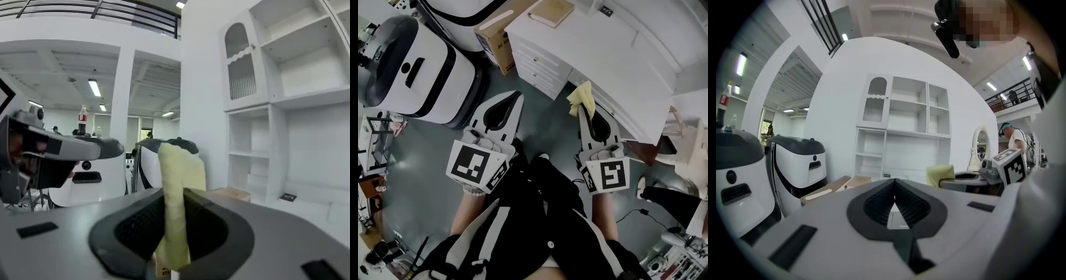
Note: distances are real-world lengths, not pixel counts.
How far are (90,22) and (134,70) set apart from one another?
4.336 feet

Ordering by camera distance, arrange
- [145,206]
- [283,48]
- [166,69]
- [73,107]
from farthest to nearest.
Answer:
[73,107]
[166,69]
[283,48]
[145,206]

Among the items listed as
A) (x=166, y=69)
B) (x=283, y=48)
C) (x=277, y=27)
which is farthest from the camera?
(x=166, y=69)

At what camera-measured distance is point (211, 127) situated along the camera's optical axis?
128.2 centimetres

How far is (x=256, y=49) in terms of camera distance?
521 millimetres

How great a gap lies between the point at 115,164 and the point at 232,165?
0.749 meters

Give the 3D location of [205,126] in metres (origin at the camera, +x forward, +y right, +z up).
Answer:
(1.368, 0.335, 0.146)

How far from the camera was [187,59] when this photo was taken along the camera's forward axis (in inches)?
68.02

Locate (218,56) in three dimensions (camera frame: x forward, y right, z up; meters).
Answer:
(1.133, 0.454, 0.853)

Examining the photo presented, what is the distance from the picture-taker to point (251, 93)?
59.3cm

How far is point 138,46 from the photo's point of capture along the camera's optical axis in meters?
1.586

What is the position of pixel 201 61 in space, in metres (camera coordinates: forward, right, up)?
(1.408, 0.330, 0.974)

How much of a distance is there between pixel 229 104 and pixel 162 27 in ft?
7.591

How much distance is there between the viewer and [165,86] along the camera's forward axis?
3.475 metres

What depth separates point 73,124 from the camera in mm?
4485

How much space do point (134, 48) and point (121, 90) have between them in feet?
2.292

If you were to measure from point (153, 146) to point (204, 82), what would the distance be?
94.0cm

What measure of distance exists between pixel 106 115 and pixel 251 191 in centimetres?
597.9

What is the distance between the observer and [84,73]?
2.494 metres

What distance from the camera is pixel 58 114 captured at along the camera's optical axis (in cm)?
420.2

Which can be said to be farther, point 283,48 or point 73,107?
point 73,107

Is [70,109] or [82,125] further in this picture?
[70,109]

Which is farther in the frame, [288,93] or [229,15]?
[229,15]
